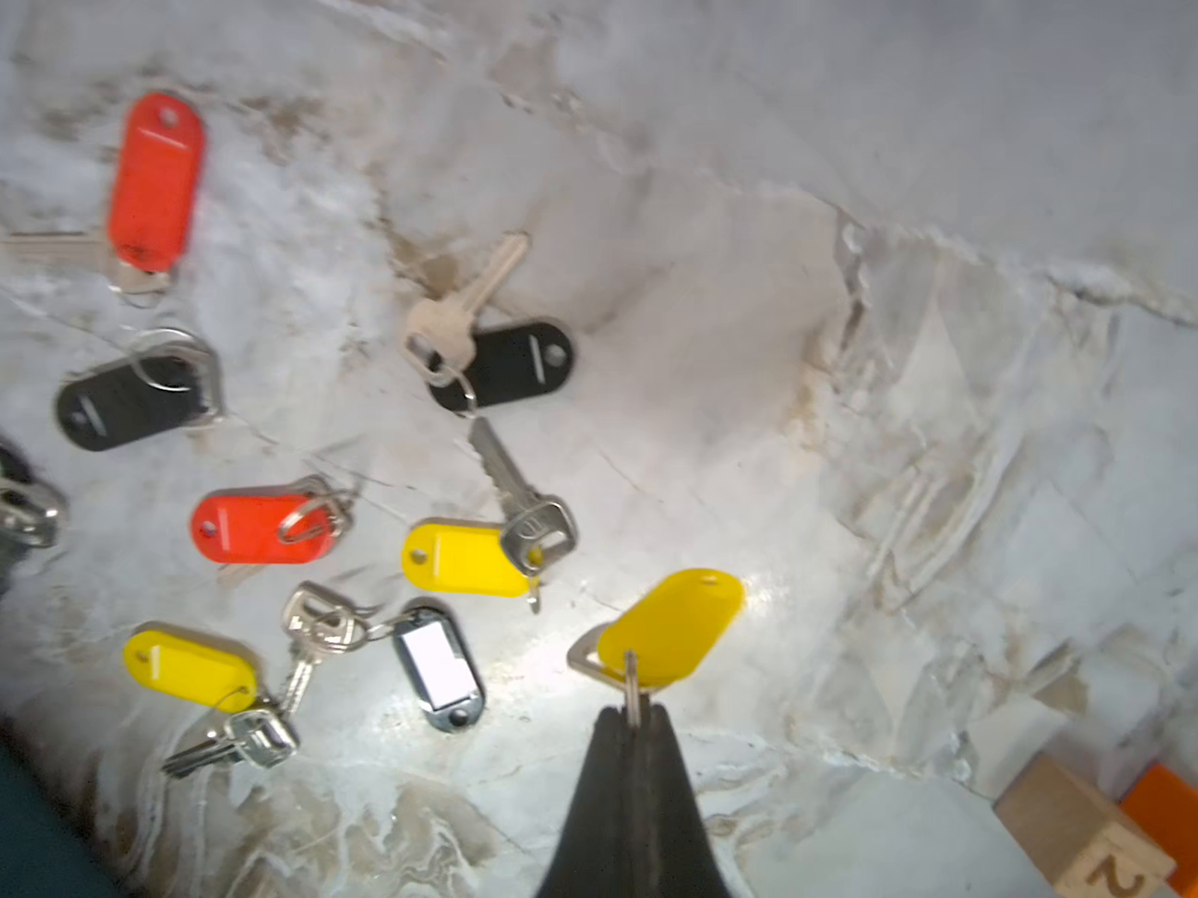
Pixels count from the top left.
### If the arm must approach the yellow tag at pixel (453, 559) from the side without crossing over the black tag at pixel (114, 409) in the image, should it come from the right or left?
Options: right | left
right

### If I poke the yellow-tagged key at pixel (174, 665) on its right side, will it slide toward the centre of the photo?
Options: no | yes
no

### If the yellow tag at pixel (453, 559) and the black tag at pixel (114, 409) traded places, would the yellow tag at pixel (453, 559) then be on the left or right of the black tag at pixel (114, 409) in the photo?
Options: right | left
left

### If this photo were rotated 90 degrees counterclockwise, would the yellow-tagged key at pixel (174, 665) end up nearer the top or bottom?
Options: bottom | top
bottom

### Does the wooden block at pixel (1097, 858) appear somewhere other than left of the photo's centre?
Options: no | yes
yes

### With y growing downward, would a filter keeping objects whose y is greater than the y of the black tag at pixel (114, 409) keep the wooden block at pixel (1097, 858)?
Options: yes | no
yes

